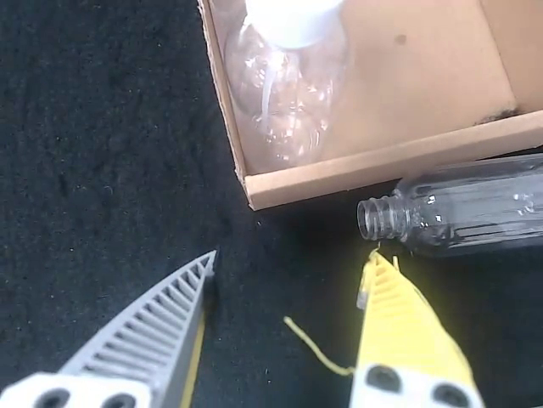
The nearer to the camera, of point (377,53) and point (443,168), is point (443,168).
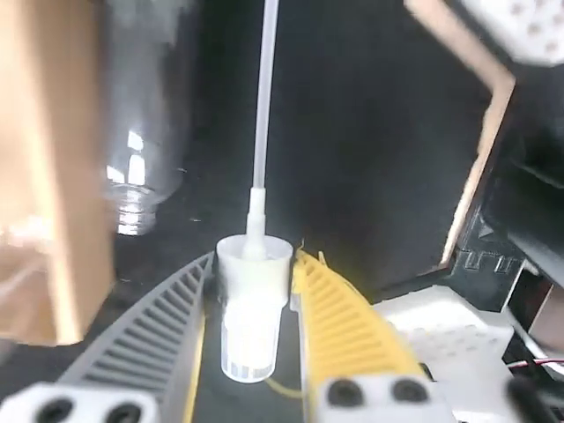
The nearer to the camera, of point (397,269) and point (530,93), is point (530,93).
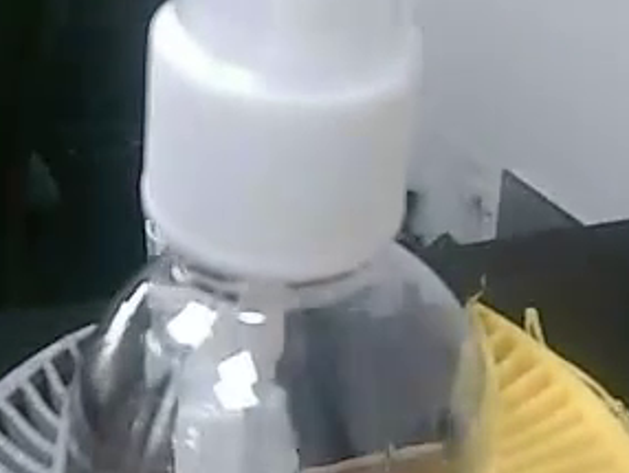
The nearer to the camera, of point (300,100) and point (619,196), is point (300,100).
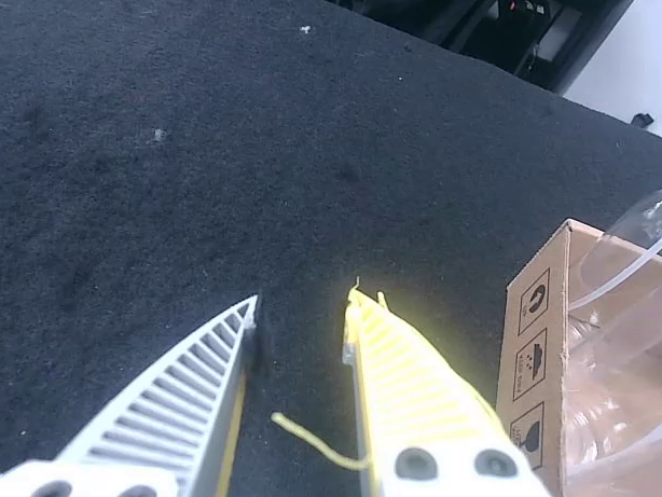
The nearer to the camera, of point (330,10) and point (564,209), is point (564,209).
